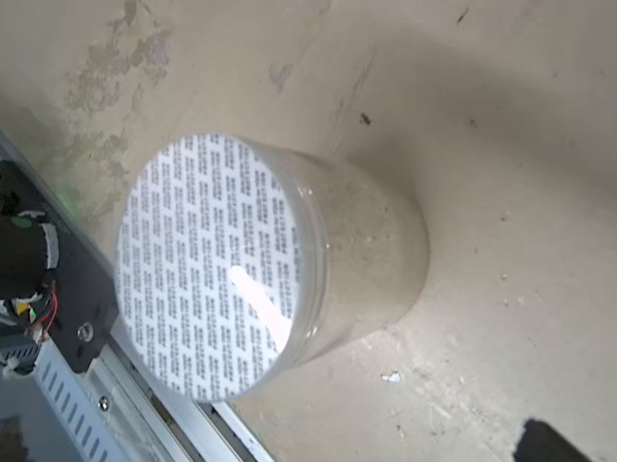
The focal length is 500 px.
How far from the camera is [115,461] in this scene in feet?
1.21

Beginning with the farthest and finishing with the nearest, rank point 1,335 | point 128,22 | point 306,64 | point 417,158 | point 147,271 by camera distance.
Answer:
1. point 1,335
2. point 128,22
3. point 306,64
4. point 417,158
5. point 147,271

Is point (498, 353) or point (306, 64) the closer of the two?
point (498, 353)

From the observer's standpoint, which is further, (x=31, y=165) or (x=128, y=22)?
(x=31, y=165)

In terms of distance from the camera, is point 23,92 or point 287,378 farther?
point 23,92

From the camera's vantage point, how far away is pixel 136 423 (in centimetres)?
35.6

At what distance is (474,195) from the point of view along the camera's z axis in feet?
0.79

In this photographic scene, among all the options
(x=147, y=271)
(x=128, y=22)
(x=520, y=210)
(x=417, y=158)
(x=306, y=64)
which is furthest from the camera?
(x=128, y=22)

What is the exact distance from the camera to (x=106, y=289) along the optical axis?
36.8cm

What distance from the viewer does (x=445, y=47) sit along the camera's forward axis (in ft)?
0.80

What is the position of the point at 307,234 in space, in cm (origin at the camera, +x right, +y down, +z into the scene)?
(-0.1, 0.0, 15.3)

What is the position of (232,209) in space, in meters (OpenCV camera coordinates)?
(-0.025, -0.007, 0.160)

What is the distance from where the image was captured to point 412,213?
0.25m

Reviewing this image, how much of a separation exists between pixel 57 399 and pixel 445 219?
0.34m

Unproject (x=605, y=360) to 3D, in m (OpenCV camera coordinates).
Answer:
(0.118, 0.047, 0.218)

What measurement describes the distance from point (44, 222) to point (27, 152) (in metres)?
0.08

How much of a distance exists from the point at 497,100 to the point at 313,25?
0.364 feet

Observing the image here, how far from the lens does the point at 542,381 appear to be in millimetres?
229

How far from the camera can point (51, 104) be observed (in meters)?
0.41

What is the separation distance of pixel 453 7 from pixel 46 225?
0.34 metres

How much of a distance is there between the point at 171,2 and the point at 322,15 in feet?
0.42

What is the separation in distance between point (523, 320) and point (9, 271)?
0.34 m

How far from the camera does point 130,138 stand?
36.1 cm
